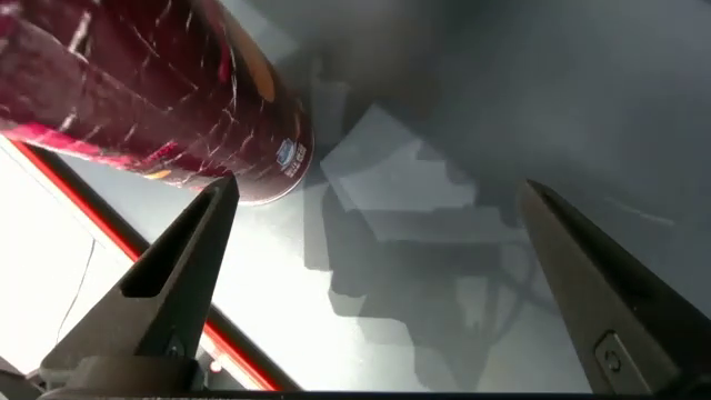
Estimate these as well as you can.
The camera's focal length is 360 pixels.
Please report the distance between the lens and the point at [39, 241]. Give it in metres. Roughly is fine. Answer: 0.21
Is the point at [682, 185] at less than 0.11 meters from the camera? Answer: nope
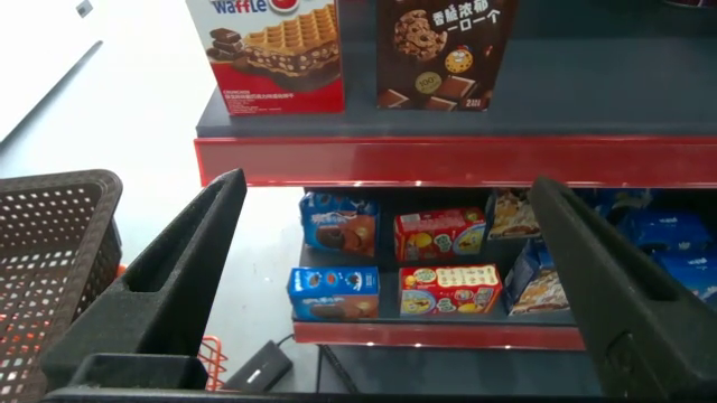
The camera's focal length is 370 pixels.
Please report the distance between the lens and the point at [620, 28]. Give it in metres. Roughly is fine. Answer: 0.36
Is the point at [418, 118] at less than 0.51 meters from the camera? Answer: yep
